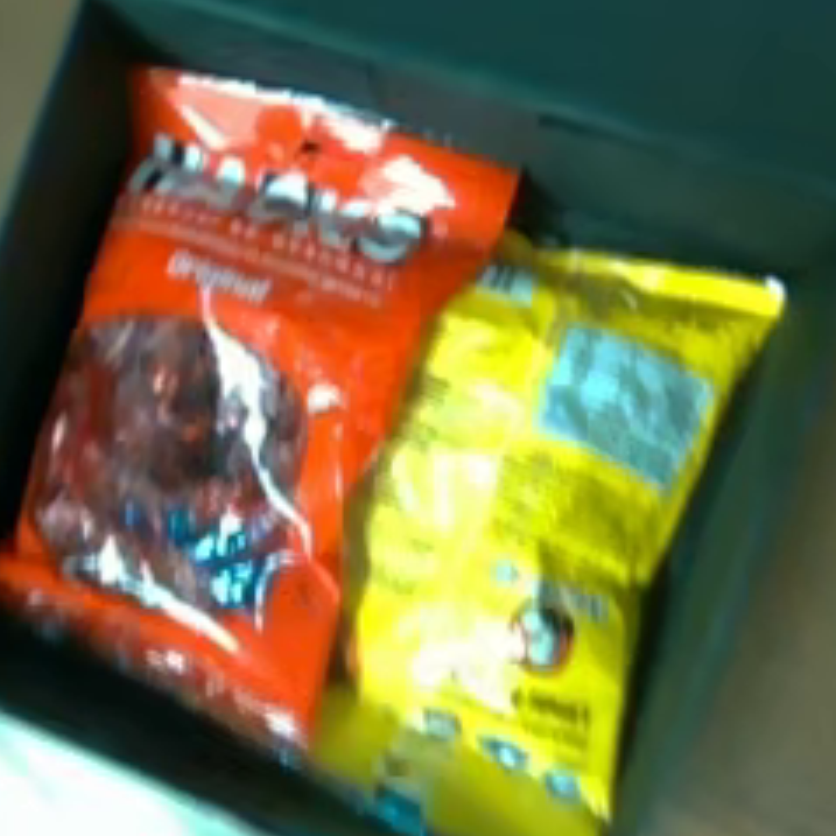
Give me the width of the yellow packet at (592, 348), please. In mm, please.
About 76mm
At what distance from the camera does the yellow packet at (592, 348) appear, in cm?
About 29.2cm
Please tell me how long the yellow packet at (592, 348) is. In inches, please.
About 5.3in
